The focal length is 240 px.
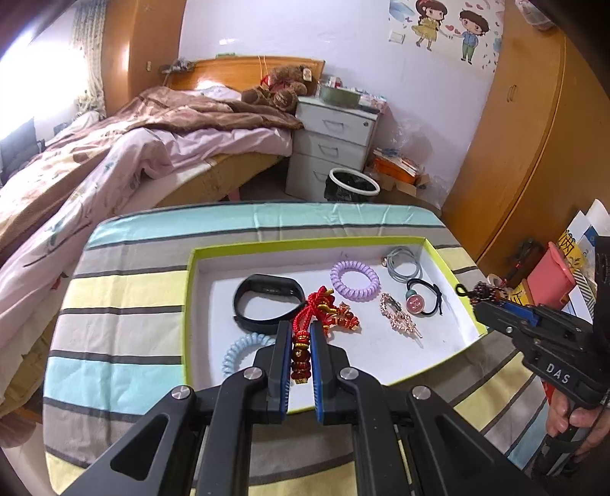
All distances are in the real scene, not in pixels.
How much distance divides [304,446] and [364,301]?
151 millimetres

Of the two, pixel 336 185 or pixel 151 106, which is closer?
pixel 336 185

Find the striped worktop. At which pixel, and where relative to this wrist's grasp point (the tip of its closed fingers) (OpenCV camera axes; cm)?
(126, 305), offset (-17.5, 0.4, 5.2)

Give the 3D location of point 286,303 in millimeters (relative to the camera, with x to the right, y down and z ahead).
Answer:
(-15, 35, 217)

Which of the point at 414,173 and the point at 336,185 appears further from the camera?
the point at 414,173

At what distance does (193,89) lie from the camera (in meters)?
1.394

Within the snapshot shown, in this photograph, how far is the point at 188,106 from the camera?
0.860m

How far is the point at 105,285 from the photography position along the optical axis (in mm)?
189

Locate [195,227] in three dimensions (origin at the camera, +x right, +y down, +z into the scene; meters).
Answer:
(-0.135, -0.049, 0.270)

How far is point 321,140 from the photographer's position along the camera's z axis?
1.052 metres

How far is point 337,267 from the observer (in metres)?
0.250

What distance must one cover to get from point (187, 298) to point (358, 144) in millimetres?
1100

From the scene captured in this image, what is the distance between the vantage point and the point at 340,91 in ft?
2.844

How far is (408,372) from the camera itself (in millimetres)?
183

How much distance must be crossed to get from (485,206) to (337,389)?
111.3cm

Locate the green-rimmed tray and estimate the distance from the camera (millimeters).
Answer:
(190, 305), 175 millimeters

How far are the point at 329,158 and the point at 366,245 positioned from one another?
3.287 ft

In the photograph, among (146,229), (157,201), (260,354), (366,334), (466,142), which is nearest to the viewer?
(260,354)

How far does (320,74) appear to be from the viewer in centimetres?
109.1
